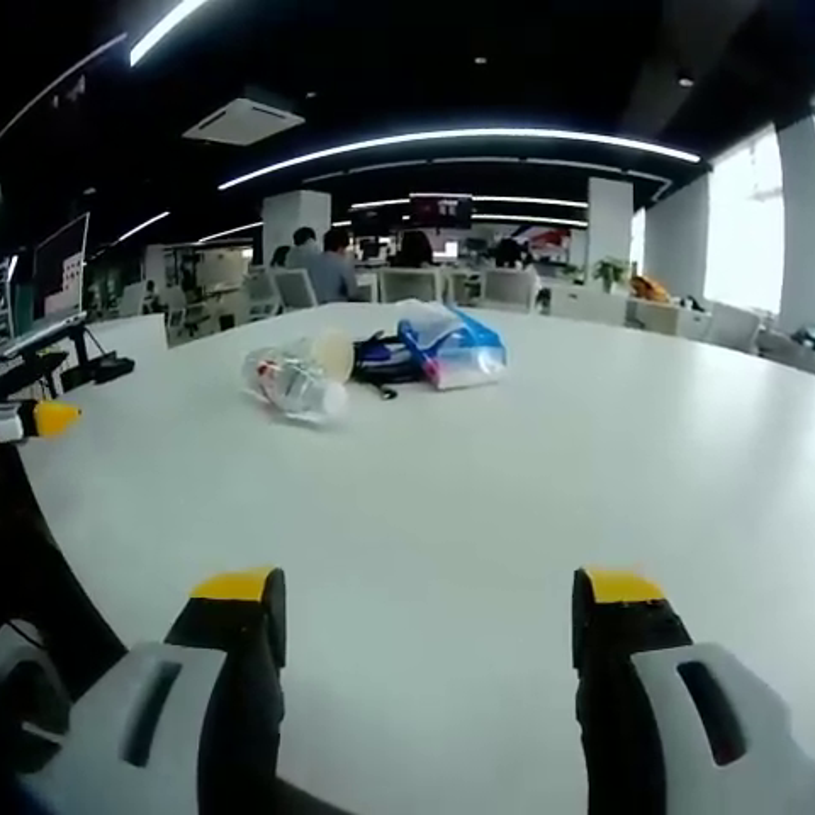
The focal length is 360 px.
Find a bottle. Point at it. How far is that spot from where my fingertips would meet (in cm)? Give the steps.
Where the fingertips would meet: pixel (443, 563), depth ≈ 12.8 cm
Bottle: pixel (289, 381), depth ≈ 35.3 cm
Forward = object depth - fingertip depth = 35.3 - 12.8 = 22.5 cm
Right of the fingertips ≈ -13.8 cm
Down from the fingertips ≈ -9.1 cm
Total distance = √(forward² + right² + down²) = √(22.5² + (-13.8)² + (-9.1)²) = 27.9 cm
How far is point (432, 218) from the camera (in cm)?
342.2
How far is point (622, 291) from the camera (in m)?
2.93
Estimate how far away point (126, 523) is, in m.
0.20
